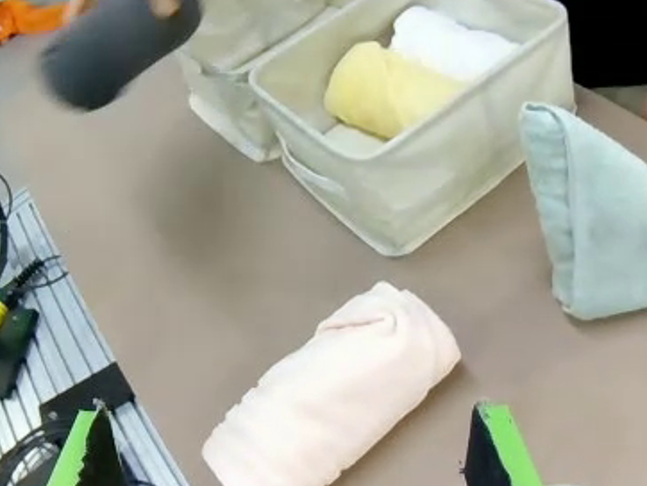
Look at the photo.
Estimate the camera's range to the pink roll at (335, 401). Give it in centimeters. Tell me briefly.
Roughly 47.5 cm from the viewpoint.
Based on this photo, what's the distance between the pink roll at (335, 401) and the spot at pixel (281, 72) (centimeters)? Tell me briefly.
My estimate is 37.3 cm.
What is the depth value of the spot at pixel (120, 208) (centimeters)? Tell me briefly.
I'd estimate 80.5 cm.
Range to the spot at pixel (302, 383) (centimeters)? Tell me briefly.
Roughly 48.4 cm.
